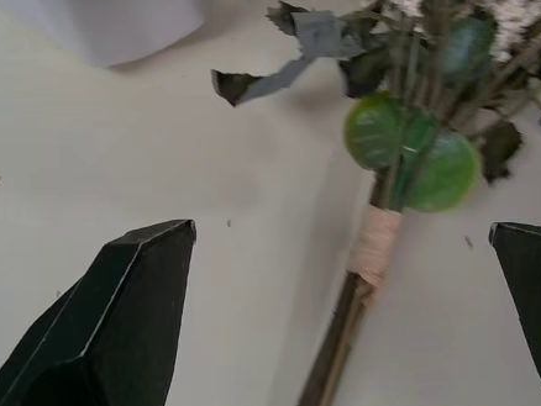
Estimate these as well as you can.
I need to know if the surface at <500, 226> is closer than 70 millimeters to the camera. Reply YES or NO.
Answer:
NO
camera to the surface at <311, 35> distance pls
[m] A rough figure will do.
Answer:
Roughly 0.15 meters from the viewpoint.
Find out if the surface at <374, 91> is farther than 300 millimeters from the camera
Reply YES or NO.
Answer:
NO
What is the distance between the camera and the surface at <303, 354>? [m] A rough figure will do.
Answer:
Close to 0.18 meters.
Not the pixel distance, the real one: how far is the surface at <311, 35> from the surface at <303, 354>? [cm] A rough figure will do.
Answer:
Estimated: 11 centimeters.
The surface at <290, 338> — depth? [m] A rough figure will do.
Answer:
0.18 meters.
